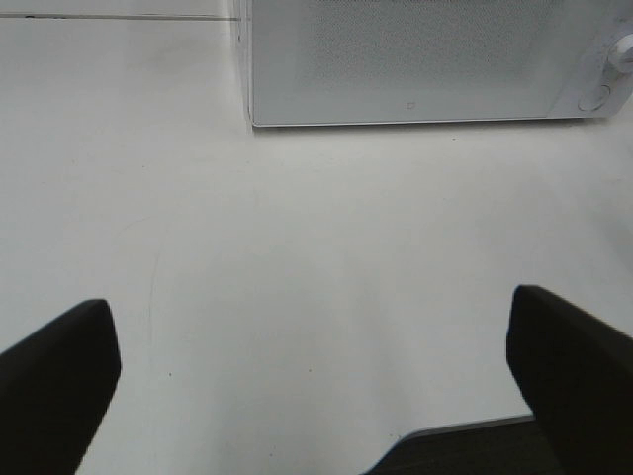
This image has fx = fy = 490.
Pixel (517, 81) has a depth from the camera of 521 millimetres.
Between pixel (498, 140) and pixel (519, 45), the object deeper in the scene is pixel (498, 140).
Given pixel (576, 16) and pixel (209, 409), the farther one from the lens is pixel (576, 16).
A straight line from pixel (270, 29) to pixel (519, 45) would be 247 millimetres long.
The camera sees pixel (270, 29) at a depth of 429 millimetres.
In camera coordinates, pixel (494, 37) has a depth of 475 millimetres.
